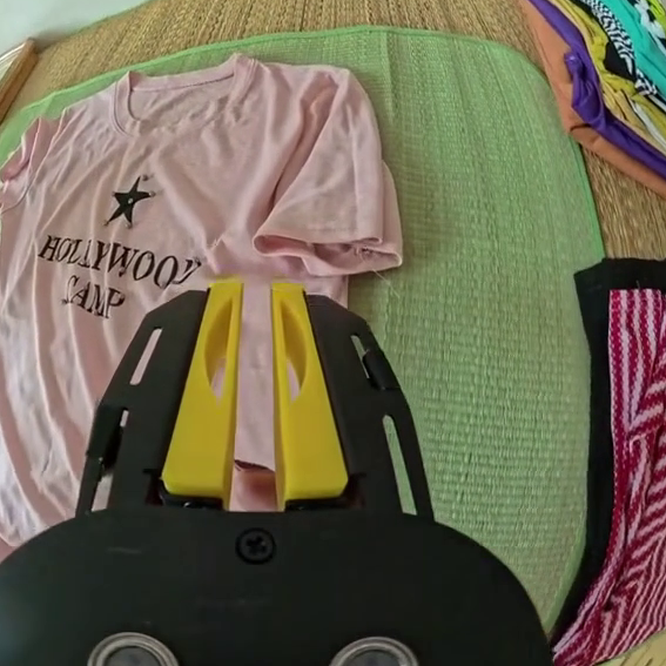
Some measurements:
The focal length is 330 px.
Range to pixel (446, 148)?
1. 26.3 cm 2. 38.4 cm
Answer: 1.
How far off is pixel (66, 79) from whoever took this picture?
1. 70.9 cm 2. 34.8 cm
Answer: 2.
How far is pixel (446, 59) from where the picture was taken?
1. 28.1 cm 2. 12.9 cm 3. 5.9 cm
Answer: 1.
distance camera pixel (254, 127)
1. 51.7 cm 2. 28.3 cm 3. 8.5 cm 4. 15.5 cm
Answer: 2.
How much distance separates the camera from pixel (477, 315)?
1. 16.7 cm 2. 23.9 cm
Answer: 2.
